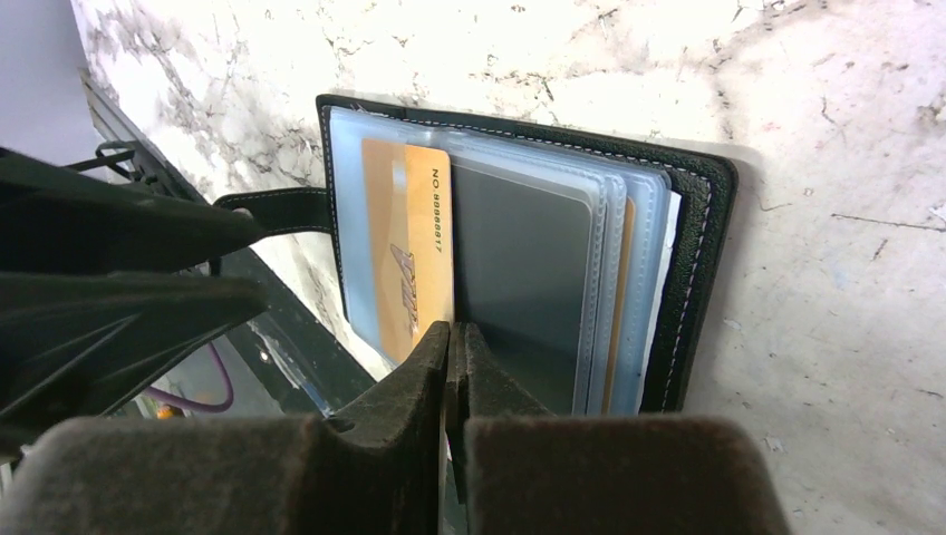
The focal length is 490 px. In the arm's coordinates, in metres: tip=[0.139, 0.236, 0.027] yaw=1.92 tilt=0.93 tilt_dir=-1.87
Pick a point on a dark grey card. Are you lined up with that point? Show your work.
Dark grey card: pixel (520, 223)
Spot straight below the gripper: (492, 313)
Gap right in the picture ≈ 0.019 m
Gap up in the picture ≈ 0.037 m
Picture right, in the arm's axes = (cos(yaw), sin(yaw)) = (cos(1.92), sin(1.92)) = (-0.342, 0.940)
Picture up, in the arm's axes = (-sin(yaw), cos(yaw)) = (-0.940, -0.342)
Move = gap right × picture right + gap up × picture up = 0.019 × (-0.342, 0.940) + 0.037 × (-0.940, -0.342) = (-0.041, 0.005) m
New position = tip + move = (0.139, 0.236) + (-0.041, 0.005) = (0.098, 0.241) m
Length of the move = √((-0.041)² + 0.005²) = 0.041 m
Lined up (within 0.02 m)? 0.041 ≥ 0.02, so no
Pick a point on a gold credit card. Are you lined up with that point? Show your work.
Gold credit card: pixel (405, 167)
Spot straight below the gripper: (492, 313)
Gap right in the picture ≈ -0.028 m
Gap up in the picture ≈ 0.046 m
Picture right, in the arm's axes = (cos(yaw), sin(yaw)) = (cos(1.92), sin(1.92)) = (-0.342, 0.940)
Picture up, in the arm's axes = (-sin(yaw), cos(yaw)) = (-0.940, -0.342)
Move = gap right × picture right + gap up × picture up = -0.028 × (-0.342, 0.940) + 0.046 × (-0.940, -0.342) = (-0.034, -0.042) m
New position = tip + move = (0.139, 0.236) + (-0.034, -0.042) = (0.105, 0.194) m
Length of the move = √((-0.034)² + (-0.042)²) = 0.054 m
Lined up (within 0.02 m)? 0.054 ≥ 0.02, so no
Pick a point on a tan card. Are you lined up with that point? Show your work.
Tan card: pixel (628, 208)
Spot straight below the gripper: (492, 313)
Gap right in the picture ≈ 0.050 m
Gap up in the picture ≈ 0.047 m
Picture right, in the arm's axes = (cos(yaw), sin(yaw)) = (cos(1.92), sin(1.92)) = (-0.342, 0.940)
Picture up, in the arm's axes = (-sin(yaw), cos(yaw)) = (-0.940, -0.342)
Move = gap right × picture right + gap up × picture up = 0.050 × (-0.342, 0.940) + 0.047 × (-0.940, -0.342) = (-0.061, 0.031) m
New position = tip + move = (0.139, 0.236) + (-0.061, 0.031) = (0.078, 0.267) m
Length of the move = √((-0.061)² + 0.031²) = 0.068 m
Lined up (within 0.02 m)? 0.068 ≥ 0.02, so no
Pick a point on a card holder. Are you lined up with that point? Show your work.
Card holder: pixel (300, 208)
Spot straight below the gripper: (492, 313)
Gap right in the picture ≈ -0.094 m
Gap up in the picture ≈ 0.023 m
Picture right, in the arm's axes = (cos(yaw), sin(yaw)) = (cos(1.92), sin(1.92)) = (-0.342, 0.940)
Picture up, in the arm's axes = (-sin(yaw), cos(yaw)) = (-0.940, -0.342)
Move = gap right × picture right + gap up × picture up = -0.094 × (-0.342, 0.940) + 0.023 × (-0.940, -0.342) = (0.011, -0.096) m
New position = tip + move = (0.139, 0.236) + (0.011, -0.096) = (0.150, 0.140) m
Length of the move = √(0.011² + (-0.096)²) = 0.097 m
Lined up (within 0.02 m)? 0.097 ≥ 0.02, so no
